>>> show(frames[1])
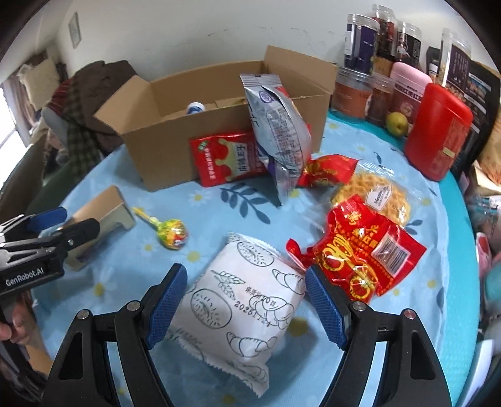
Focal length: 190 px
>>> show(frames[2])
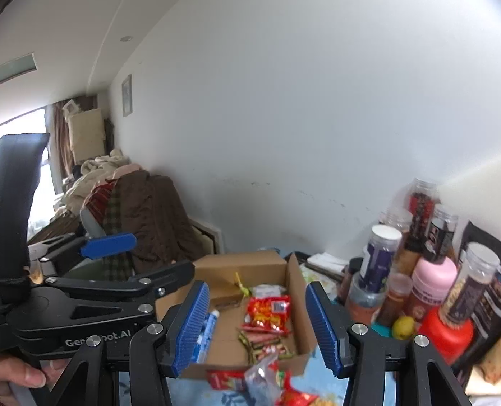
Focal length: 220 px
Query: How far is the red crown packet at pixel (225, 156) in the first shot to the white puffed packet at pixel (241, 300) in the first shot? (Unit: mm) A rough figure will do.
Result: 140
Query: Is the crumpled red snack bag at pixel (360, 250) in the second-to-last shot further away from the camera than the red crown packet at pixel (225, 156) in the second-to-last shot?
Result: no
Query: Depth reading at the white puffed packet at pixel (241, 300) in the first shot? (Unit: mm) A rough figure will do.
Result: 103
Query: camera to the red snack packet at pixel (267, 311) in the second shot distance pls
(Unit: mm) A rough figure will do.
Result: 401
